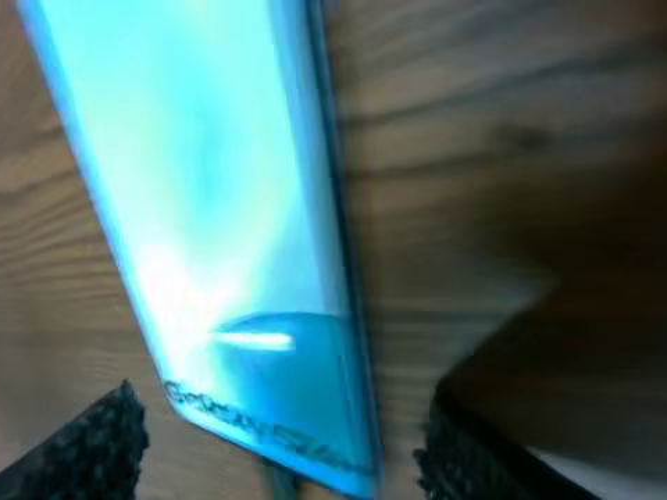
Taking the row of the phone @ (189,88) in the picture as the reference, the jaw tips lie below it.
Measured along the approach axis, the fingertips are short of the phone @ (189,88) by 2.0 cm.
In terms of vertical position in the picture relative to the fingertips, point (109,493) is further down.
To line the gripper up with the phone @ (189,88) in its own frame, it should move 2.0 cm left and 6.3 cm up.
